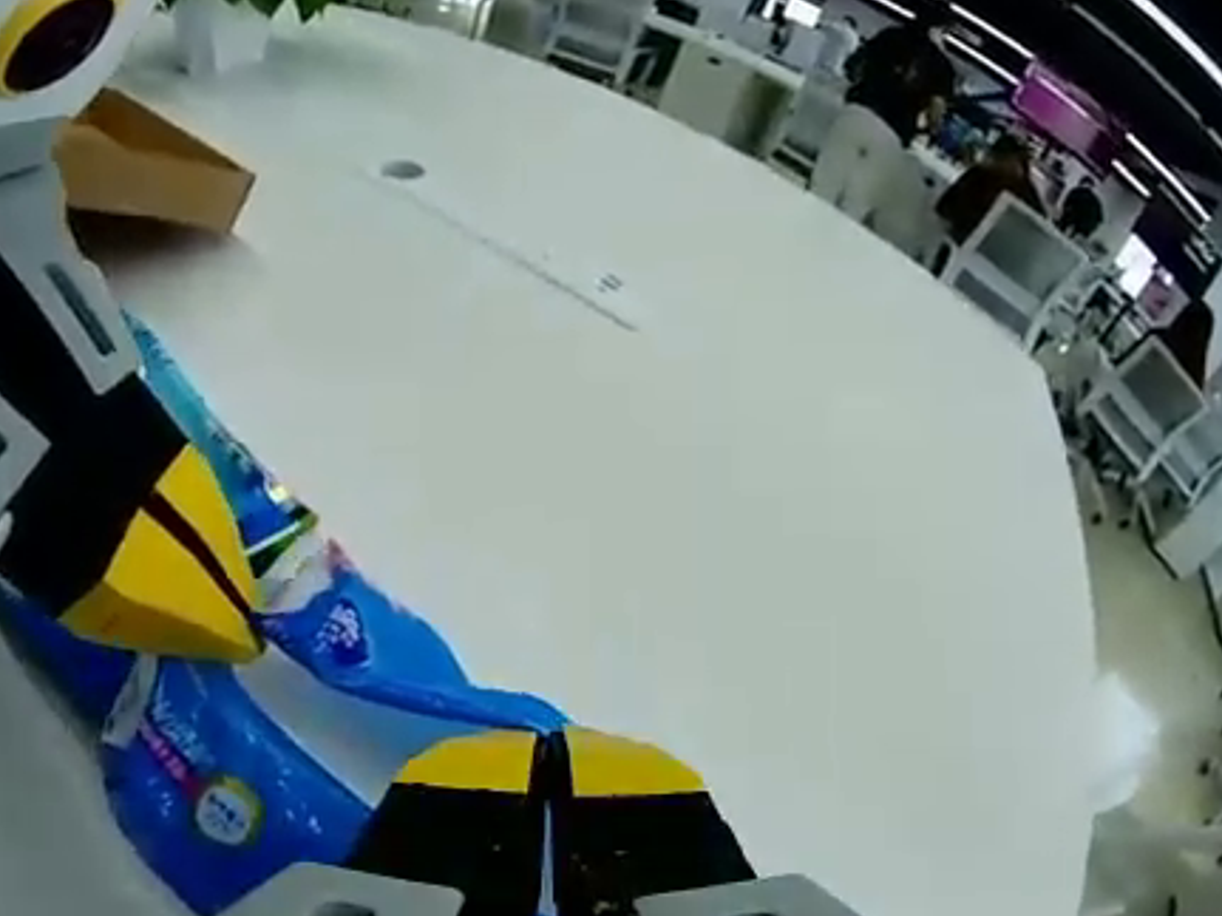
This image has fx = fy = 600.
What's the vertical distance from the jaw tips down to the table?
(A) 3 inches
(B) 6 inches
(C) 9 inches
A
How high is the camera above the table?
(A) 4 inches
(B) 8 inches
B
